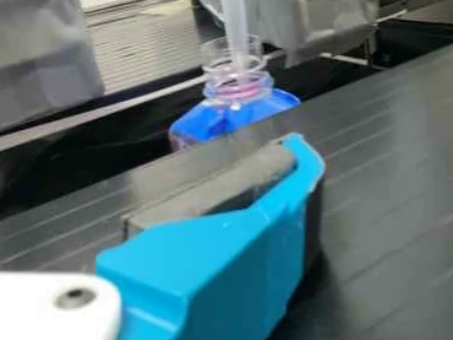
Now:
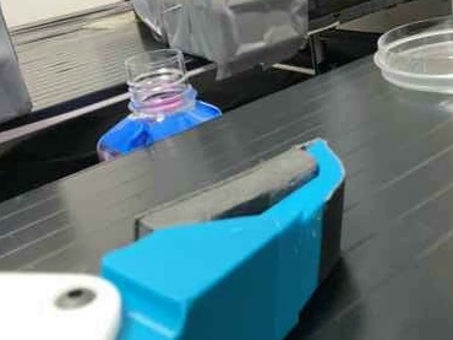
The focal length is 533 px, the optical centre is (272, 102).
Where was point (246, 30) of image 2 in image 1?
[316, 16]
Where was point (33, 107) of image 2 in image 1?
[106, 90]
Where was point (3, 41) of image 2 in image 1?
[79, 23]
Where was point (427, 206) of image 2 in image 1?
out of view
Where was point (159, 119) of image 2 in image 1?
[235, 107]
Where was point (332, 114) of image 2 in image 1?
[423, 106]
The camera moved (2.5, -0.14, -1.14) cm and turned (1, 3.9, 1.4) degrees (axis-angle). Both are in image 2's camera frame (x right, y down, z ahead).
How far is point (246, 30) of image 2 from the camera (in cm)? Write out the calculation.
In image 1: (316, 16)
Lens distortion: small
Corrected for the turn = (316, 16) rotated by (-1, -3.9, -1.4) degrees = (278, 25)
Shift in x = 278 - 246 = 32 px
Pixels from centre = 278 - 272 = 6 px
Depth = (focal length * move right - pixels from centre * move ahead) / shift = (533 * 2.5 - 6 * (-1.14)) / 32 = (1332.5 - (-6.84)) / 32 = 1339.34 / 32 = 41.9 cm
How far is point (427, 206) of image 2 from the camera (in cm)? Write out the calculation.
In image 1: out of view, so can't triangulate
Estimated depth: about 18.4 cm
